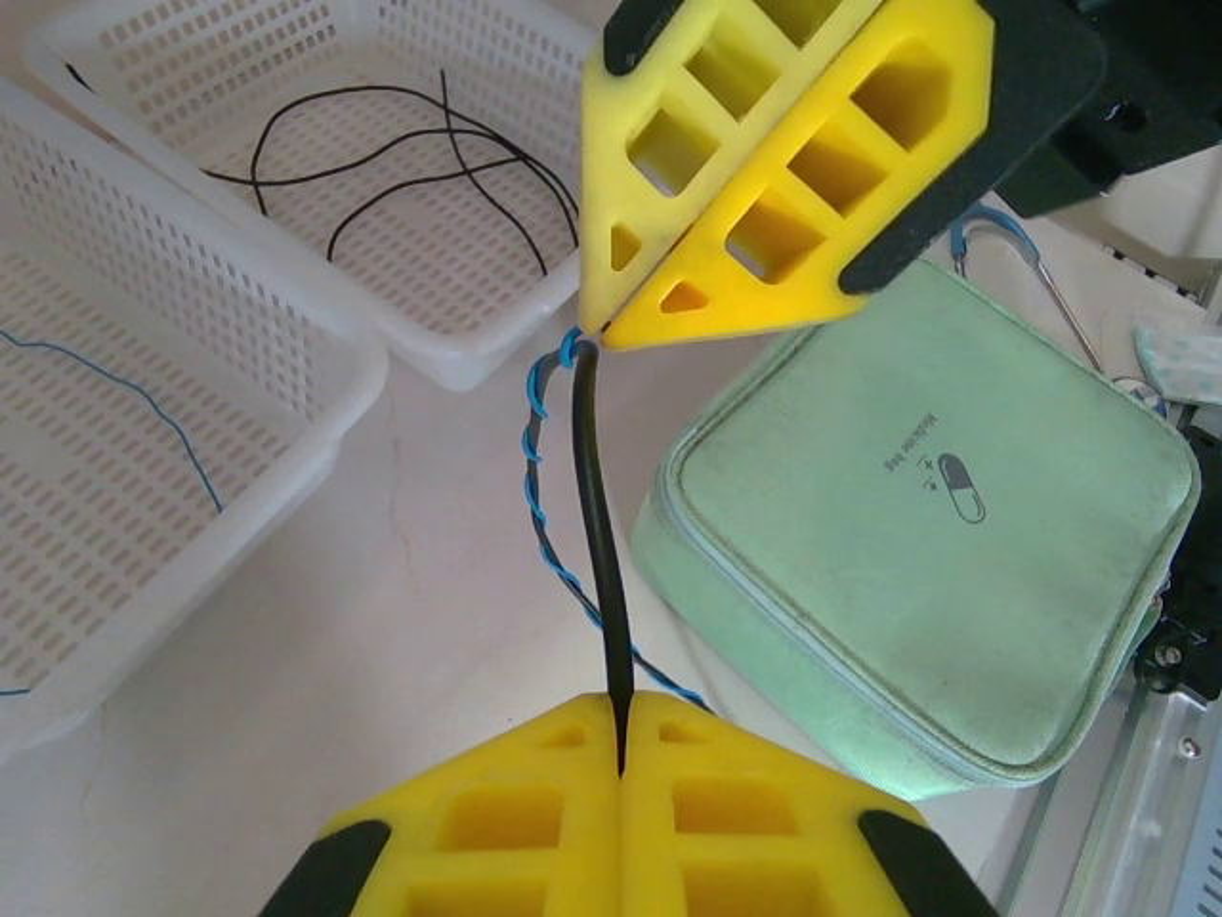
The physical width of the green pouch at pixel column 919, row 524 comes out to 23 centimetres.
The z-distance from the camera to the white basket at pixel column 188, row 77 is 50 centimetres.
